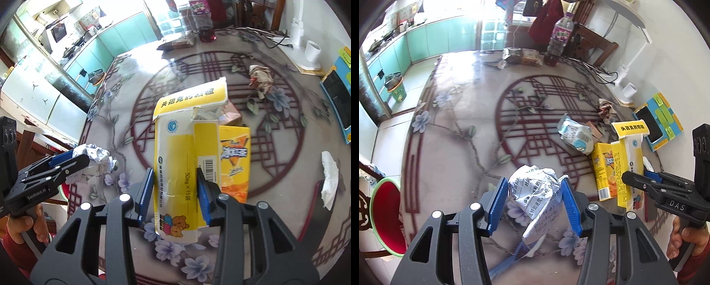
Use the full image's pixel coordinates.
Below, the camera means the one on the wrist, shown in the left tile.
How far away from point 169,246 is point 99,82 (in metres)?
2.03

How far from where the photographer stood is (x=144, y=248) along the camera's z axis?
197mm

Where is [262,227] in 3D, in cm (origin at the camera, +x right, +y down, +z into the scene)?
(4.6, 4.7, 4.7)

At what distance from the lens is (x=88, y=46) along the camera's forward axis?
1.63m

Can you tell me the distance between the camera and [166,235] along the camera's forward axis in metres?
0.10

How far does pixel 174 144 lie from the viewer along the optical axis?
108 mm

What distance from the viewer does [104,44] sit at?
2002 mm

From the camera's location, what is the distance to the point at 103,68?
2.11 meters

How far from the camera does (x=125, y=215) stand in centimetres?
6.5

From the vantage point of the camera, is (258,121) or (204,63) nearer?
(258,121)

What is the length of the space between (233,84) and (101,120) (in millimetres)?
398

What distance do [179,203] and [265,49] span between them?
524 mm

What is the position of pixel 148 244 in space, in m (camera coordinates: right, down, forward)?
(-0.052, 0.211, 0.199)

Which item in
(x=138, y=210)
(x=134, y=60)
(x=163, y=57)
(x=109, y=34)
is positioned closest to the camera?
(x=138, y=210)

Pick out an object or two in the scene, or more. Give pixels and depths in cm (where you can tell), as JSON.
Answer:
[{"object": "white cup", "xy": [312, 52]}, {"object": "white tissue", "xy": [329, 180]}, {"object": "yellow juice carton", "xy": [235, 157], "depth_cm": 18.9}, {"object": "torn yellow-and-white medicine box", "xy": [177, 164], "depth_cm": 10.4}, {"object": "crumpled brownish paper ball", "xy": [262, 80], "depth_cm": 20.7}]

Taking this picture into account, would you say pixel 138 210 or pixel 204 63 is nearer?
pixel 138 210

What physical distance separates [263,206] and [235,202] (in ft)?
0.07

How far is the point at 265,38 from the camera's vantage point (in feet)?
1.10
